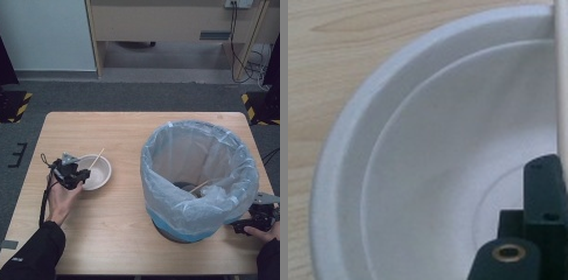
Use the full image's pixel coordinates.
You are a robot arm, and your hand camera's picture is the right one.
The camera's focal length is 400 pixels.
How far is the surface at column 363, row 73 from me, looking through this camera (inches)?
~7.6 inches
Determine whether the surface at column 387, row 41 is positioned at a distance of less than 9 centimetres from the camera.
no
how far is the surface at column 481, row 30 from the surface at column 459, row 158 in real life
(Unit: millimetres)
~46 millimetres
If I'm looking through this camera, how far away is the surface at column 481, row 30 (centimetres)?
~12.9 centimetres
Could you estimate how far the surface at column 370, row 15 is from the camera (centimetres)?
~21.4 centimetres
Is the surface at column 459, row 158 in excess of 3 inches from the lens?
yes
